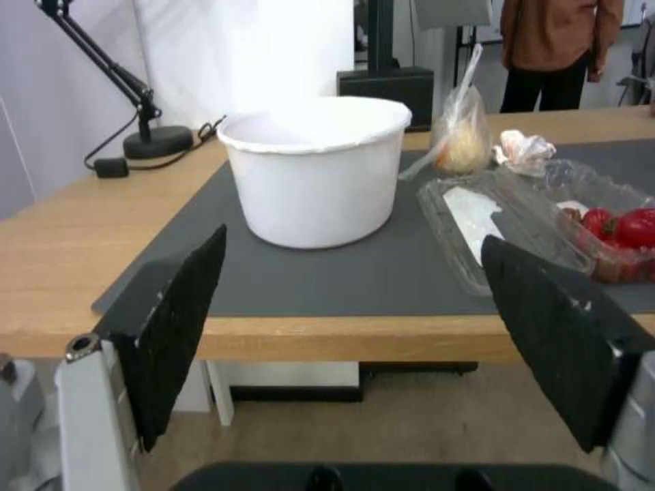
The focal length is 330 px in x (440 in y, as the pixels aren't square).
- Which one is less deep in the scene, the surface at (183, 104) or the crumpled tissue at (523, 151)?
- The crumpled tissue at (523, 151), by the look of it.
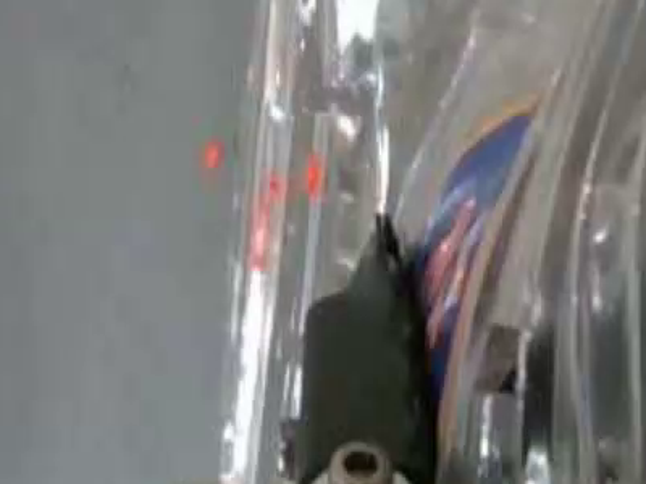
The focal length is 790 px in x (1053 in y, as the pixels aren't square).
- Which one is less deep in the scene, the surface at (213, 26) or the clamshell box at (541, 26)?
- The clamshell box at (541, 26), by the look of it.
